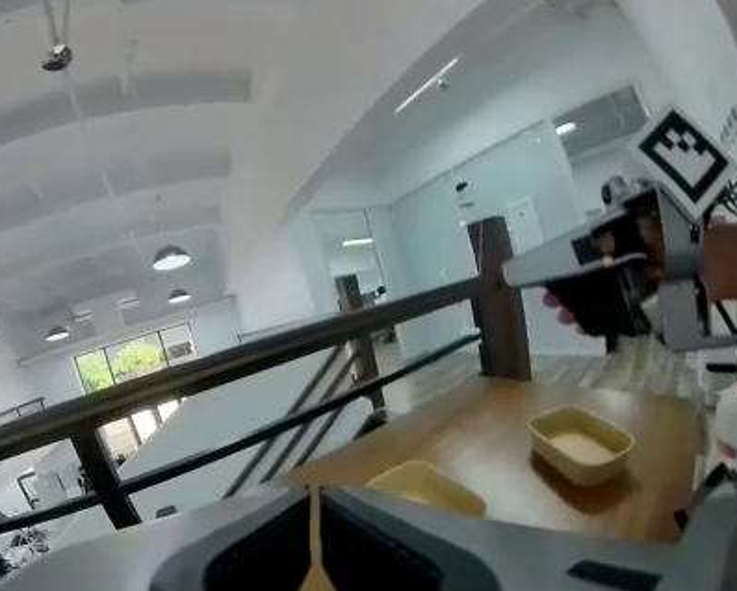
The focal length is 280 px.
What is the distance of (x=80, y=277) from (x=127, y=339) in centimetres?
161.0

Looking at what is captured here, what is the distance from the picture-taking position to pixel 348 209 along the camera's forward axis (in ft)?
13.816

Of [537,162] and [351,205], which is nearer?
[537,162]

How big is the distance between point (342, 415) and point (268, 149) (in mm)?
3015

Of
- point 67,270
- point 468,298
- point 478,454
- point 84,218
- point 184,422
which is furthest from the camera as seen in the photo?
point 67,270

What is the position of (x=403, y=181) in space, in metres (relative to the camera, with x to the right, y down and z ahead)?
(0.554, -1.724, 4.244)

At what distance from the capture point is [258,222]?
3.765 meters

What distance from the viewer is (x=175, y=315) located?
479.1 cm

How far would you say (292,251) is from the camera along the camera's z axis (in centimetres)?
362.7

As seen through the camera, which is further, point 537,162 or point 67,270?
point 67,270

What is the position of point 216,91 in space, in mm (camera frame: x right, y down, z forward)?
(-1658, -2507, 2738)

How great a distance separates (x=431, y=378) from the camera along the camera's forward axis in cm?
352.2

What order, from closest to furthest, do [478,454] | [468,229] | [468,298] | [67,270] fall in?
[478,454] → [468,298] → [468,229] → [67,270]

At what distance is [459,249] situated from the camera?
3.836 m

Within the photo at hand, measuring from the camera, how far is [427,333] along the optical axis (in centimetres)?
430.5

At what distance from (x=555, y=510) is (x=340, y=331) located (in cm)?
62.1

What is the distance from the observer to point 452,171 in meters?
3.652

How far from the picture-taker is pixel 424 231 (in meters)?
4.232

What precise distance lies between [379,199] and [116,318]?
545.1 cm

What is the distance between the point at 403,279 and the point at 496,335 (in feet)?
10.334

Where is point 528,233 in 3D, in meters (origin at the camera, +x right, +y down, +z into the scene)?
(1.802, -0.733, 3.087)

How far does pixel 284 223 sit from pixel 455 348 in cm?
301.8
